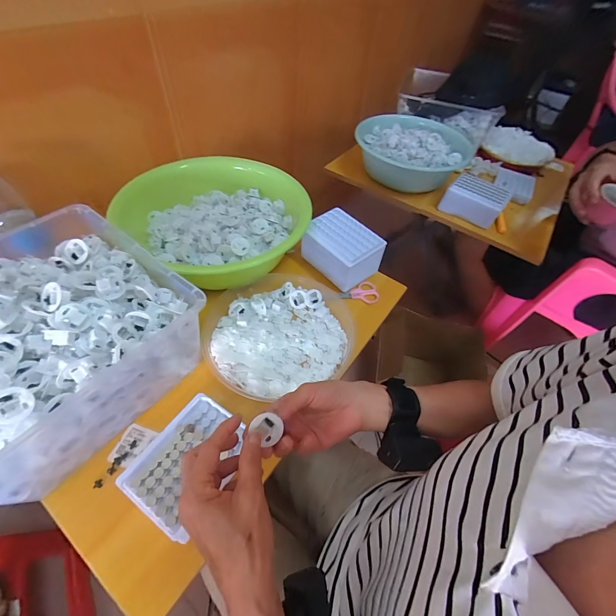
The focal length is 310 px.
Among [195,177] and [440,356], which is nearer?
[195,177]

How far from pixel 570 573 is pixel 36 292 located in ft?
1.697

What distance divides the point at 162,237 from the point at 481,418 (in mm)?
576

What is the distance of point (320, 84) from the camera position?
3.589ft

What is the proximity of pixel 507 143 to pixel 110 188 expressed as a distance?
1.125 metres

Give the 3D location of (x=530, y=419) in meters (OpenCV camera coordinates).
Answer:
(0.170, 0.085, 0.234)

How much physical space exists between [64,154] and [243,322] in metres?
0.435

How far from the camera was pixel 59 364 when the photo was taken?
31.4 cm

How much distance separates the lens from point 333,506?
448 mm

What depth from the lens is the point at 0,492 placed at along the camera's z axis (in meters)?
0.297

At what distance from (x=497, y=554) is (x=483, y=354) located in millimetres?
929

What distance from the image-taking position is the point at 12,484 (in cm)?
30.3

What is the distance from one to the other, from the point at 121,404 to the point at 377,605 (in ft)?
1.080

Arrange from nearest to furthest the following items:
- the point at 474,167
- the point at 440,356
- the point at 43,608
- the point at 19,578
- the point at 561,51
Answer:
the point at 19,578, the point at 43,608, the point at 474,167, the point at 440,356, the point at 561,51

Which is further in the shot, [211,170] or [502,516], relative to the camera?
[211,170]

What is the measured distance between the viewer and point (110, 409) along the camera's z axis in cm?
35.8

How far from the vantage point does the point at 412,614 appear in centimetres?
19.5

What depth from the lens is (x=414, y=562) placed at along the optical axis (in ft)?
0.727

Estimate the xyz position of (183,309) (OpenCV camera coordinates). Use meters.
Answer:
(-0.162, 0.001, 0.400)

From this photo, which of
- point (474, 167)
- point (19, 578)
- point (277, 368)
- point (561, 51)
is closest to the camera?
point (277, 368)

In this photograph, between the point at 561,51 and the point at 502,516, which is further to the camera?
the point at 561,51

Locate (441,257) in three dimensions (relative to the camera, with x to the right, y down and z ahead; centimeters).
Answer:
(53.8, -20.5, 123.7)

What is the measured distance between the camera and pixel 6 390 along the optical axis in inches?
11.33
